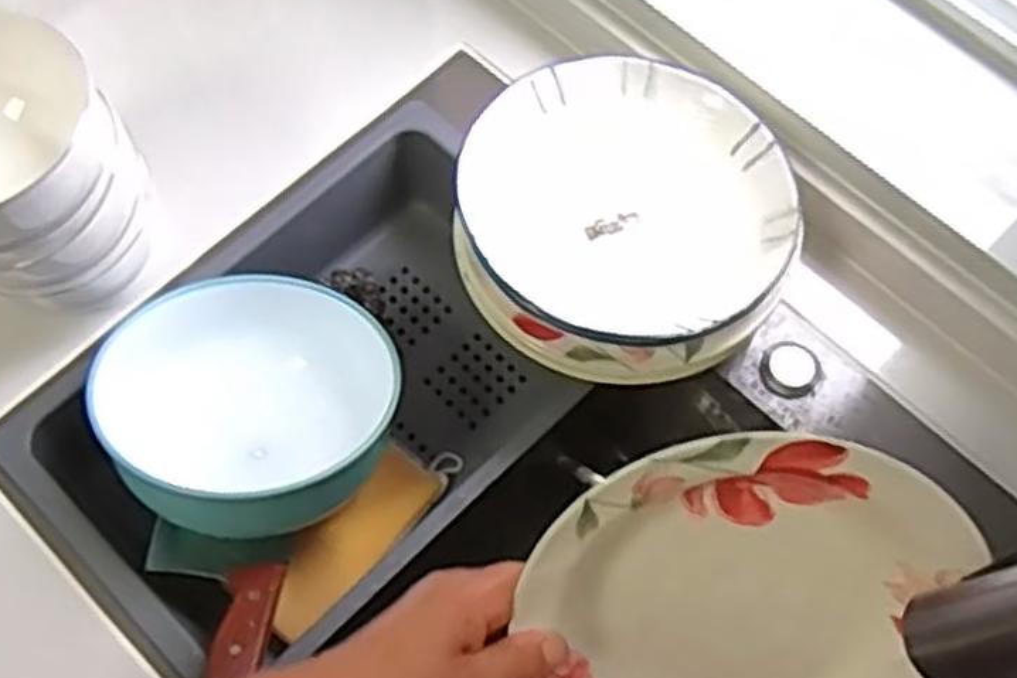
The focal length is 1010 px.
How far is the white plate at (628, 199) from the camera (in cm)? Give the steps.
Endpoints: (455, 219), (802, 219)
Physical span ~ 21.1 cm
Apparent span = 802 - 455 = 347 px
Depth = focal length * physical span / apparent span = 1010 * 21.1 / 347 = 61.4 cm
